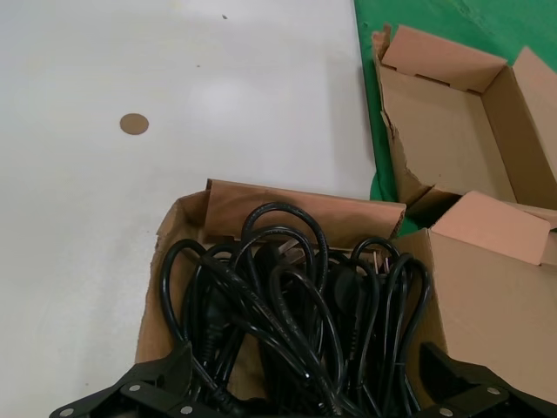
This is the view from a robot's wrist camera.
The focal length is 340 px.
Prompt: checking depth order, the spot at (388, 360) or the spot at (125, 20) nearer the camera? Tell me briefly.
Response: The spot at (388, 360) is nearer the lens.

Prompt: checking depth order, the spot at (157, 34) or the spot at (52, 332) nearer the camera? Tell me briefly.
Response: The spot at (52, 332) is nearer the lens.

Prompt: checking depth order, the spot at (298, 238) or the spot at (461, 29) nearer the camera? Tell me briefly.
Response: The spot at (298, 238) is nearer the lens.

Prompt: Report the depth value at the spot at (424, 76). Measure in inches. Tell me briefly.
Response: Somewhere near 18.8 inches.

